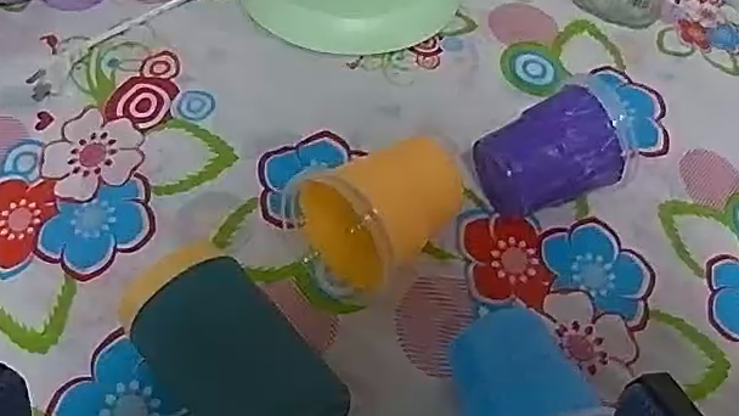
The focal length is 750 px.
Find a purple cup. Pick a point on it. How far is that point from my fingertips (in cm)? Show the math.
Where the fingertips would meet: pixel (316, 352), depth: about 13.1 cm
Purple cup: pixel (547, 153), depth: about 41.8 cm
Ahead = object depth - fingertip depth = 41.8 - 13.1 = 28.7 cm
Right of the fingertips: about 13.3 cm
Down from the fingertips: about -3.7 cm
Straight-line distance = sqrt(ahead^2 + right^2 + down^2) = sqrt(28.7^2 + 13.3^2 + (-3.7)^2) = 31.8 cm
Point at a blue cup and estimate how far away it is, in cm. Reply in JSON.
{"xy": [522, 403], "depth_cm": 31.0}
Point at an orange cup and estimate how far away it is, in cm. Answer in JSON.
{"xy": [385, 208], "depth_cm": 37.4}
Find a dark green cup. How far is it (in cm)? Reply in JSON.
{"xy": [241, 366], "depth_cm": 33.0}
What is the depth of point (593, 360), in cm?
38.9
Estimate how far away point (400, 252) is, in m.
0.382
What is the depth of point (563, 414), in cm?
29.7
